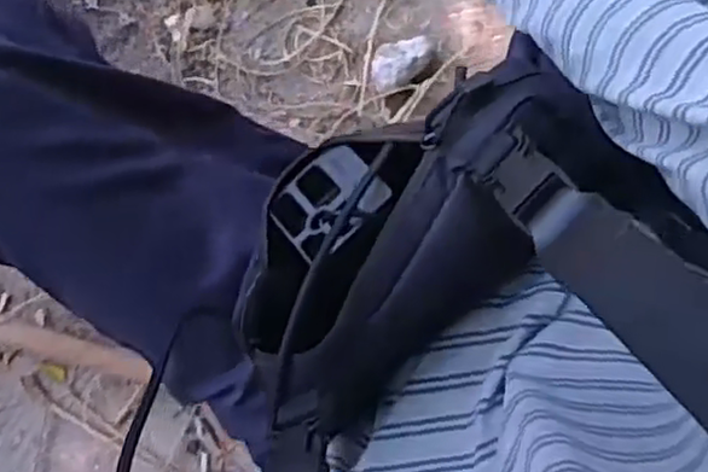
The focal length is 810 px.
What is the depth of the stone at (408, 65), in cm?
89.3
